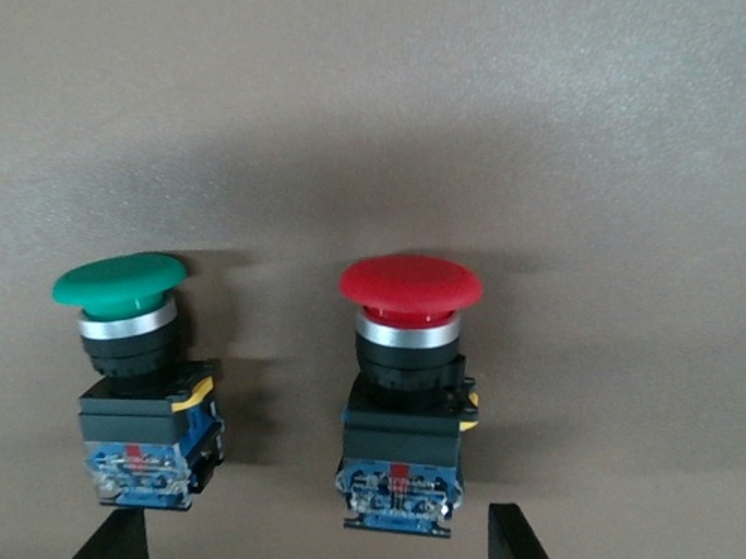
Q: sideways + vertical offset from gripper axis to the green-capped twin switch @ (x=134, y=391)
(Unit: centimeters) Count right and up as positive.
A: (-5.9, 3.0)
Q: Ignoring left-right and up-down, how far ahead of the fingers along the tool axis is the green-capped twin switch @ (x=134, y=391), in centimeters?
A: 2.2
